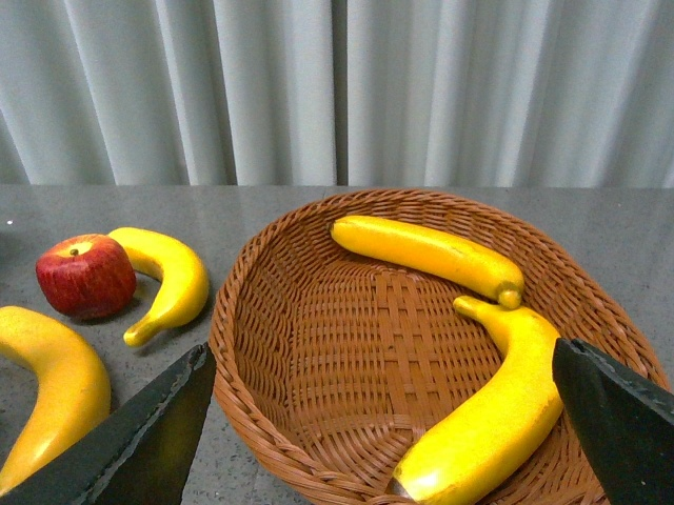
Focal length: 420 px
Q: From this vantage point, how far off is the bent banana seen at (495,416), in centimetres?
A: 21.2
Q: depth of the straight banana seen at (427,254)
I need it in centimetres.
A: 37.3
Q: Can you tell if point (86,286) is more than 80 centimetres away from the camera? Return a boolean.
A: false
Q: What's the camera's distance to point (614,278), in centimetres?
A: 40.9
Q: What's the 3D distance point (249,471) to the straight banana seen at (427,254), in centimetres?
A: 22.6
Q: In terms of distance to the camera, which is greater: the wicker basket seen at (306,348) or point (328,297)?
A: point (328,297)
